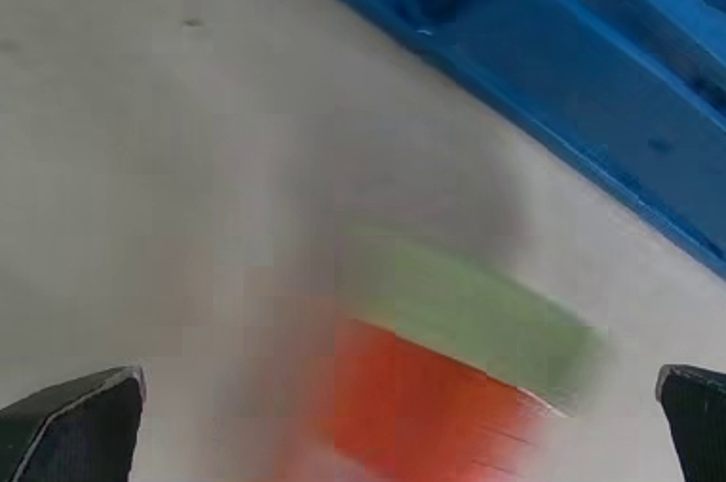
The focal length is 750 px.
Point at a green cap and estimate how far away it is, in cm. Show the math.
Location: (455, 308)
Edge pixels: (454, 359), (493, 274)
Size in the image = sqrt((493 - 454)^2 + (359 - 274)^2) = 94 px
True size: about 1.6 cm
Depth = focal length * true size / size in the image = 750 * 1.6 / 94 = 12.8 cm
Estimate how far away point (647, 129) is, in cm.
11.2
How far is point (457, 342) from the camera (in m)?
0.12
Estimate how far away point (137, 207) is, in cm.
11.0
